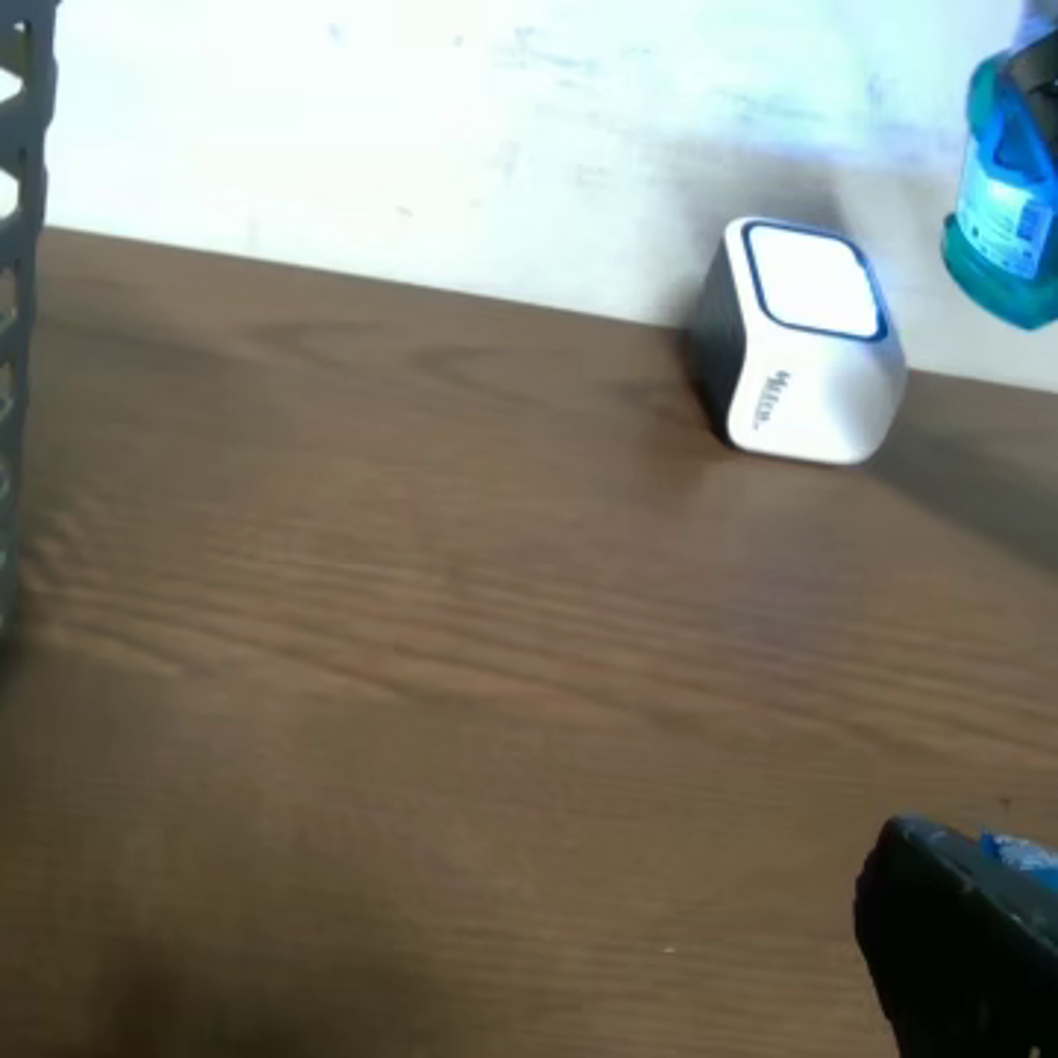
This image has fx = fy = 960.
Does the white scanner stretch wider than 50 mm?
Answer:
yep
Between the white scanner and the blue packet, which is at greater depth?
Answer:
white scanner
Calculate the distance from the blue packet at (1009, 201) to the white scanner at (803, 342). Give it in mm. A rough figure will do. Digits only.
Answer:
110
